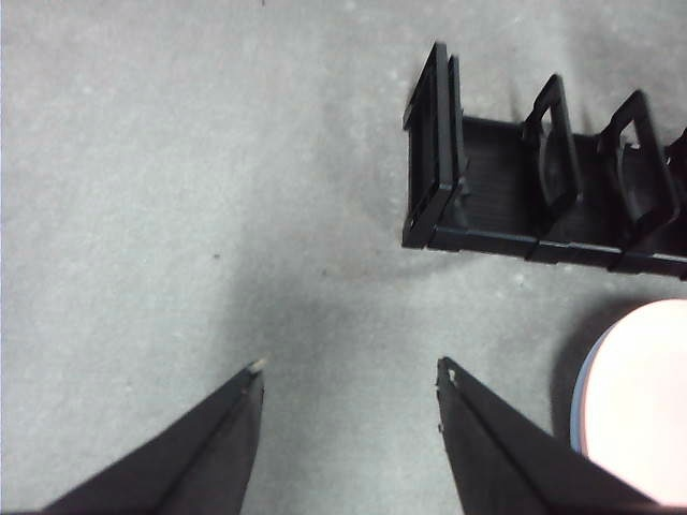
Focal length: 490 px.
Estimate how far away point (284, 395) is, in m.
0.296
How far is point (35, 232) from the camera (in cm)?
31.1
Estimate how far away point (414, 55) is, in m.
0.439
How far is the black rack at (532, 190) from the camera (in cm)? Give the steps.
True size ≈ 13.1 cm
Edges: (537, 261), (559, 76)
Size in the image = √((559 - 537)² + (261 - 76)²) = 186 px
Depth = focal length × true size / size in the image = 490 × 13.1 / 186 = 34.5 cm
